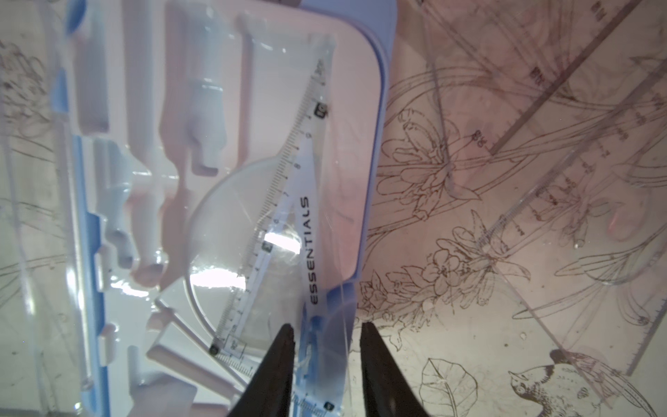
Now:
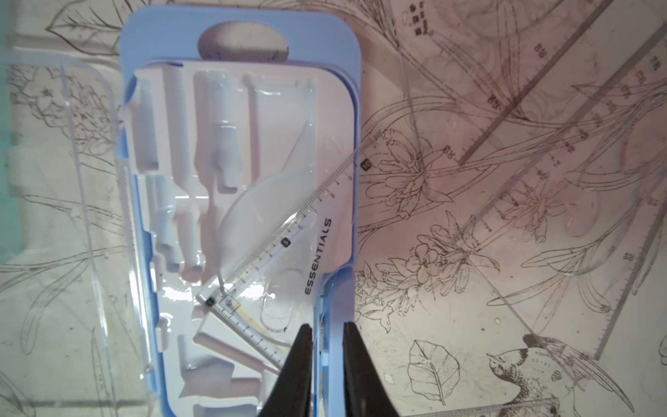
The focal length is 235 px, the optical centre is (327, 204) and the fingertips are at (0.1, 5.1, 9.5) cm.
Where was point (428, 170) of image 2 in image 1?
[453, 161]
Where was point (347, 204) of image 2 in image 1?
[355, 203]
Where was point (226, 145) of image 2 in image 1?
[207, 111]
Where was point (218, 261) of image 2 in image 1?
[186, 260]
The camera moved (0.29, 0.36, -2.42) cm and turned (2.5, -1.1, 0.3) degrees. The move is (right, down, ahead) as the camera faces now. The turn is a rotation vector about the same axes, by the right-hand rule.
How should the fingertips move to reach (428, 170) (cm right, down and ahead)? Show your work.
Match in image 1: (453, 161)
Lens distortion: small
With the camera's turn undone = (453, 161) rotated by (-2.5, 1.1, -0.3) degrees = (458, 170)
Shift in x = 458 - 428 = 30 px
Pixels from centre = 458 - 327 = 131 px
Depth = (focal length × move right - pixels from centre × move ahead) / shift = (235 × 0.29 - 131 × (-2.42)) / 30 = (68.15 - (-317.02)) / 30 = 385.17 / 30 = 12.8 cm
Right of the camera ≈ 5.5 cm
Down from the camera ≈ -1.7 cm
From the fingertips = (right, down, depth) - fingertips = (5.5, -1.7, 12.8) - (0.1, 5.1, 9.5) = (5.4, -6.8, 3.3) cm
Is that point where the fingertips would close? no
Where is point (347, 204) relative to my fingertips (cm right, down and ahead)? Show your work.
Match in image 1: (355, 203)
Lens distortion: small
With the camera's turn undone = (355, 203) rotated by (-2.5, 1.1, -0.3) degrees = (360, 213)
Shift in x = 360 - 347 = 13 px
Pixels from centre = 360 - 327 = 33 px
Depth = (focal length × move right - pixels from centre × move ahead) / shift = (235 × 0.29 - 33 × (-2.42)) / 13 = (68.15 - (-79.86)) / 13 = 148.01 / 13 = 11.4 cm
Right of the camera = (x - centre x) × depth / focal length = (347 - 327) × 11.4 / 235 = 1.0 cm
Down from the camera = (y - centre y) × depth / focal length = (204 - 204) × 11.4 / 235 = 0.0 cm
From the fingertips = (right, down, depth) - fingertips = (1.0, 0.0, 11.4) - (0.1, 5.1, 9.5) = (0.9, -5.1, 1.9) cm
Is that point where the fingertips would close? no
